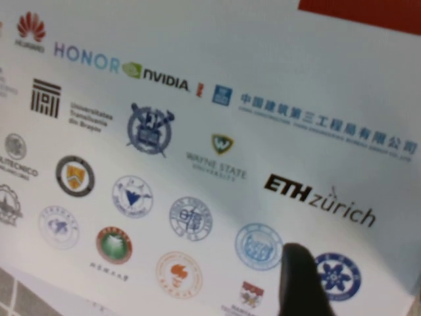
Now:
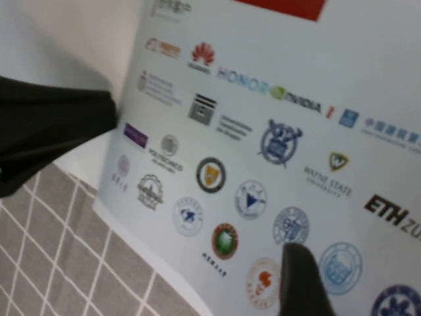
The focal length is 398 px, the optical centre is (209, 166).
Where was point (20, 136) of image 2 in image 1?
out of view
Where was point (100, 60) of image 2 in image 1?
out of view
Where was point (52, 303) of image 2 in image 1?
out of view
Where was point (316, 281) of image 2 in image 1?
on the gripper
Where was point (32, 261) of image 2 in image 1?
out of view
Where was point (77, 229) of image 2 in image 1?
out of view
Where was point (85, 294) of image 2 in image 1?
out of view
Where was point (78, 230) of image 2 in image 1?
out of view
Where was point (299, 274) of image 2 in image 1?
on the gripper
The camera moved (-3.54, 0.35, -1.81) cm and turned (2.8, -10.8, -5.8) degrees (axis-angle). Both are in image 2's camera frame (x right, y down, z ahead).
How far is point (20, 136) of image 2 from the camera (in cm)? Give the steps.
Match in image 1: out of view, so can't triangulate
Depth ≈ 20.5 cm
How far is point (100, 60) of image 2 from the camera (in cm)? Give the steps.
Match in image 1: out of view, so can't triangulate
Depth ≈ 24.5 cm
